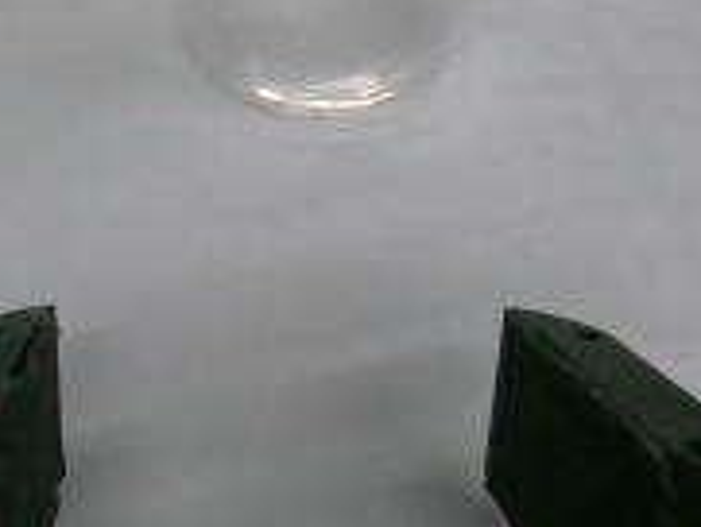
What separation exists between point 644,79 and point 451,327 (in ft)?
0.225

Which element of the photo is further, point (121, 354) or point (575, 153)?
point (575, 153)

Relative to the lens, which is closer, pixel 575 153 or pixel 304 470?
pixel 304 470

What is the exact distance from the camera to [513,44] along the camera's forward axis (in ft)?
0.547

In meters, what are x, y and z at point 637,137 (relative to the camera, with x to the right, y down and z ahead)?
(0.048, -0.021, 0.158)

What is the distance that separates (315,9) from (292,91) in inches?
0.87

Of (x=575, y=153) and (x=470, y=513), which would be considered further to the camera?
(x=575, y=153)

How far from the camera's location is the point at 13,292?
0.118m

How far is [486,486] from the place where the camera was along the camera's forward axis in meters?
0.113

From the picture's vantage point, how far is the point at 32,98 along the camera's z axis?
0.139 meters

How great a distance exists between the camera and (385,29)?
163 mm

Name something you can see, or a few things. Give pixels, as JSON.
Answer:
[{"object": "clear cup", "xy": [311, 25]}]

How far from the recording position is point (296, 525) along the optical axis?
10.8 cm

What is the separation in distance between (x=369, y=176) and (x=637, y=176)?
0.149 feet

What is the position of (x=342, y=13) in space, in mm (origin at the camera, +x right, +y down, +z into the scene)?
(-2, -47, 163)

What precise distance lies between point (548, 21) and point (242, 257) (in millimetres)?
82

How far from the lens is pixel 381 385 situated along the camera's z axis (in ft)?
0.398

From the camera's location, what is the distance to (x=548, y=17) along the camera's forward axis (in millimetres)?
173
